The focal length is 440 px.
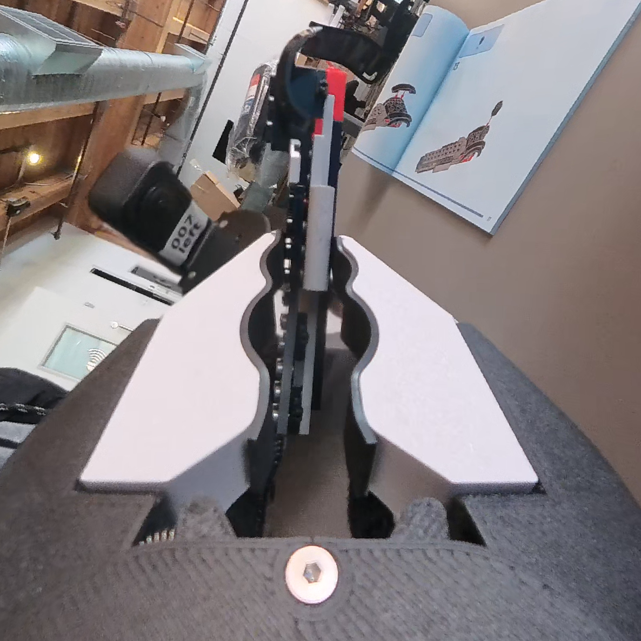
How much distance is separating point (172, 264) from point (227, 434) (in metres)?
0.222

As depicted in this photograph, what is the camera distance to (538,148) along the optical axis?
0.618 ft

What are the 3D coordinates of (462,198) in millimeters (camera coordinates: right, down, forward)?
(77, -69, 235)

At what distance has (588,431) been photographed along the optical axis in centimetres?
12.4

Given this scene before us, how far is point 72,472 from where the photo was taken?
0.066m

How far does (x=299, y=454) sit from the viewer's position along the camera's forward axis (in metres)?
0.322

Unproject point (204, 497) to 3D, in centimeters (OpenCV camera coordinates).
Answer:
(-1.8, 2.6, 6.9)

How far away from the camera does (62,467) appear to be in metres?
0.067

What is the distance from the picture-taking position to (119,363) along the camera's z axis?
3.29 inches

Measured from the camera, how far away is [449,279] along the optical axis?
220mm

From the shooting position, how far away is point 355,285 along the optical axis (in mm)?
108

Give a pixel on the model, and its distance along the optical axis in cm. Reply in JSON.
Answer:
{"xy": [314, 206], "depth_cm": 13.0}
